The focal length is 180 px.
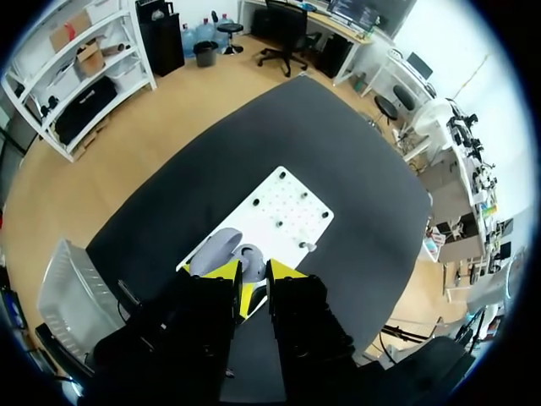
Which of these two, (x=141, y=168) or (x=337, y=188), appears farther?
(x=141, y=168)

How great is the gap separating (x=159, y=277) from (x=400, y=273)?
0.581 meters

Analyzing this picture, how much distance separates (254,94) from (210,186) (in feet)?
4.673

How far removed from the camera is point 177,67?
147.2cm

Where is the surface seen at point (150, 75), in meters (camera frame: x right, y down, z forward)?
(-1.061, -1.171, 1.180)

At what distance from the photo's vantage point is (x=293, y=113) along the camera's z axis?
0.440 meters

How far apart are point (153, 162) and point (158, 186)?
1003 mm

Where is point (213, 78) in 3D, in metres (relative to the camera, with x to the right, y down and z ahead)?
(-0.467, -1.190, 1.463)

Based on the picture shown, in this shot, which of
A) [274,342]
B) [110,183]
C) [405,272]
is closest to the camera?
[274,342]

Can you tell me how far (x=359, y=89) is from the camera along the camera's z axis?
68.74 inches

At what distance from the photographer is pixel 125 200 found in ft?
3.322

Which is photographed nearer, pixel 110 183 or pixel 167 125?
pixel 110 183

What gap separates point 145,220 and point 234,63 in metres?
2.015

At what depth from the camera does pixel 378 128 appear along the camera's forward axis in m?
1.566

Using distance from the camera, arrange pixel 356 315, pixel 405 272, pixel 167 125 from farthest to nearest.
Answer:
1. pixel 167 125
2. pixel 405 272
3. pixel 356 315

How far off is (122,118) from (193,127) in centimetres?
81.6

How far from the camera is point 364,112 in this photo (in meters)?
1.621

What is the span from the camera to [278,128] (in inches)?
16.37

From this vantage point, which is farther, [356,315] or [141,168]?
[141,168]

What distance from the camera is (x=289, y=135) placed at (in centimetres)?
41.3

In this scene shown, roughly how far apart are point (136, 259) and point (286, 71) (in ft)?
6.969

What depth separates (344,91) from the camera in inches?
66.56

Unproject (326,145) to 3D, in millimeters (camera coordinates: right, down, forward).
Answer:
(169, -133, 421)
